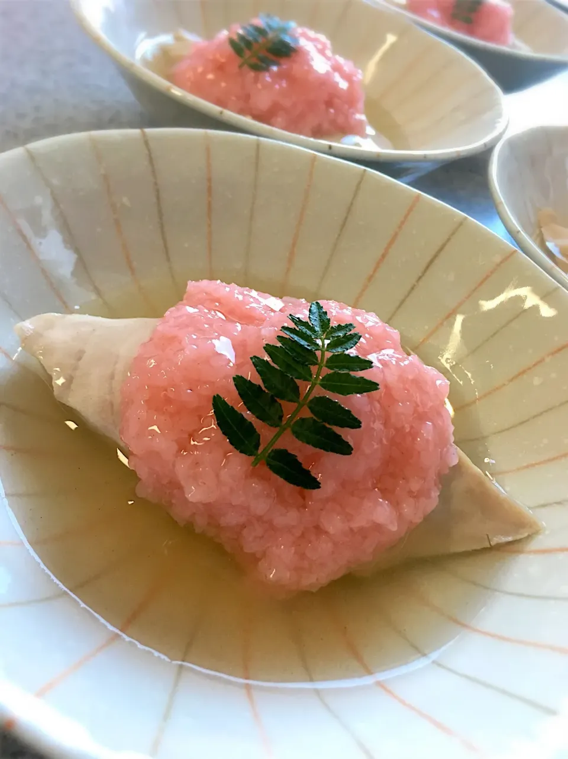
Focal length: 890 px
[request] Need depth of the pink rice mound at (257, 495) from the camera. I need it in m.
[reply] It's roughly 0.183 m from the lens.
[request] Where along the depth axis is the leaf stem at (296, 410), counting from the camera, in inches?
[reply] I'd say 7.2 in.
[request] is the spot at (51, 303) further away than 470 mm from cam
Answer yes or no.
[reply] No.
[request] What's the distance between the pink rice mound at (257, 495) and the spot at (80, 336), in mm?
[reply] About 63 mm apart.
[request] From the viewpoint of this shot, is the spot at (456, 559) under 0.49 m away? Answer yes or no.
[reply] Yes.
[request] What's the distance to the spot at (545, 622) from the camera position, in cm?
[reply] Roughly 17.9 cm from the viewpoint.
